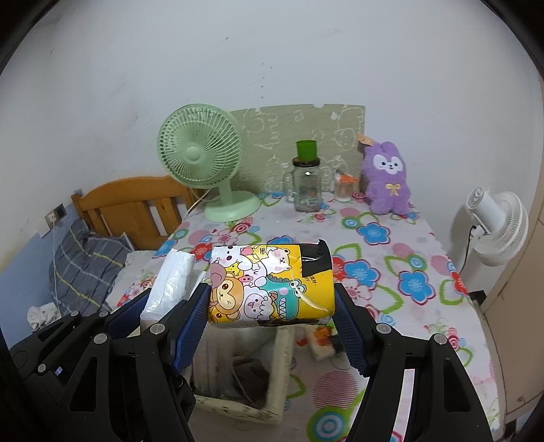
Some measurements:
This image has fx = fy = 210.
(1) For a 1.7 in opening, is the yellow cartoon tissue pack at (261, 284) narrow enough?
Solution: No.
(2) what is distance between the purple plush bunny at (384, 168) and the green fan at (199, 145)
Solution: About 47.5 cm.
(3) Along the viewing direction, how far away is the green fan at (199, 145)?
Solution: About 41.3 cm.
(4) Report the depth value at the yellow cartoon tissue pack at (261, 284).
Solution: About 11.2 cm.
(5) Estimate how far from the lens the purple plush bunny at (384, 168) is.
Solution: About 49.4 cm.
